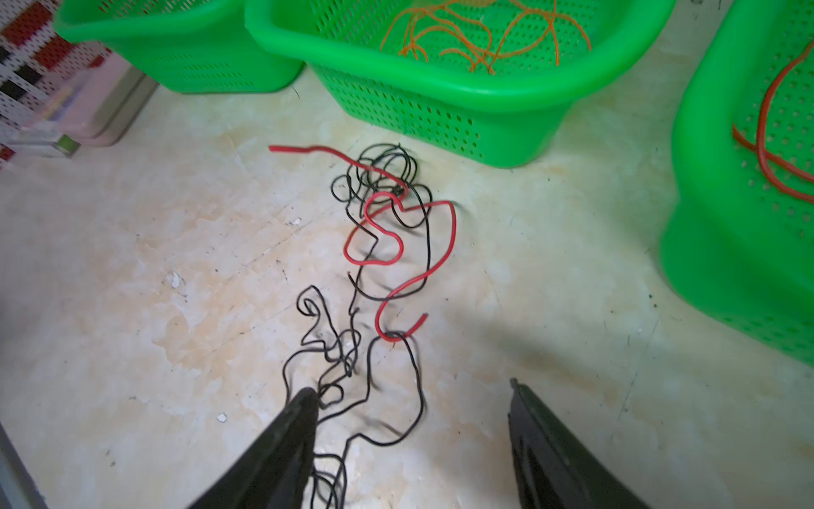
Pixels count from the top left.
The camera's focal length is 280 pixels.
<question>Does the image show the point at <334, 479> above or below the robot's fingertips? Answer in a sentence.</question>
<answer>The point at <334, 479> appears below the robot's fingertips in the image.</answer>
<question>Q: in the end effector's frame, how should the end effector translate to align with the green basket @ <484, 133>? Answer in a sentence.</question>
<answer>Aiming the tool tip at the green basket @ <484, 133> without moving forward requires 1.8 inches right and 2.7 inches up.</answer>
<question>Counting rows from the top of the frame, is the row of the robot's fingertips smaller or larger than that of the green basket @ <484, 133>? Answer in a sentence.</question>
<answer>The row number is larger for the robot's fingertips.</answer>
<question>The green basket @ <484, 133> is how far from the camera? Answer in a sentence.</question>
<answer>The camera is separated from the green basket @ <484, 133> by 7.2 inches.</answer>
